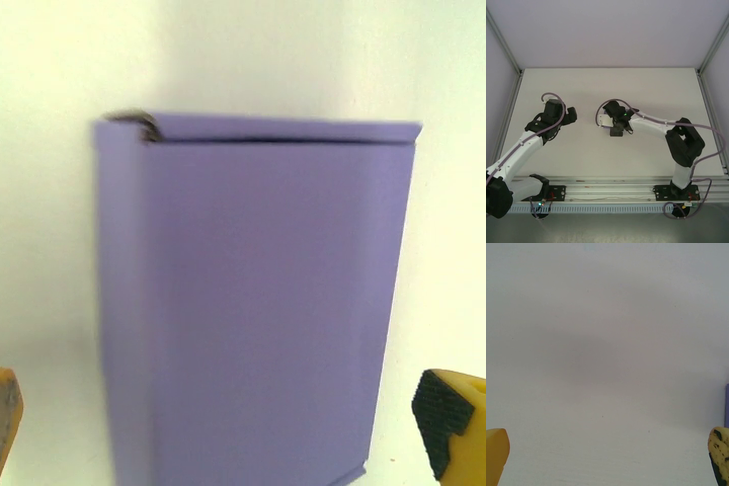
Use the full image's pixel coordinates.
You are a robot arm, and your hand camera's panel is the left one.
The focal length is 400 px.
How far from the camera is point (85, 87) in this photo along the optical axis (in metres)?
0.118

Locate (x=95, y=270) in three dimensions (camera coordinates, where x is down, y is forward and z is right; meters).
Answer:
(0.010, 0.133, -0.051)

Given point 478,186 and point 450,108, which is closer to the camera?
point 450,108

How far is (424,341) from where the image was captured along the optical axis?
0.876ft

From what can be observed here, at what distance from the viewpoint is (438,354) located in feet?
0.926

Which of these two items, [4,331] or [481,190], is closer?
[4,331]

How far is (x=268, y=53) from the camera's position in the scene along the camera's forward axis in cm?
15.1

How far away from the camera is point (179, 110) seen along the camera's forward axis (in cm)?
13.6

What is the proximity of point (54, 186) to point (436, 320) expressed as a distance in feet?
0.811

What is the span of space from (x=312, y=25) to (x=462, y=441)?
0.149m

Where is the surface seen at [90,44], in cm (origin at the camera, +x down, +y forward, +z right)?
(-6.0, 11.6, -4.6)

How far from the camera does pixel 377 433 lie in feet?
0.867

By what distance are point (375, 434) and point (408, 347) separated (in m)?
0.062

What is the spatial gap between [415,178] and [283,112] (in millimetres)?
97

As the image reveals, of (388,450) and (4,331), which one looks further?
(388,450)

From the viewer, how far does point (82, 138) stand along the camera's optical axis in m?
0.121

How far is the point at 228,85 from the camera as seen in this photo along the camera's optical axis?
14.5 cm

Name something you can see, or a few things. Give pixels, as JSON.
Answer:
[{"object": "paper box", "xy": [257, 303]}]
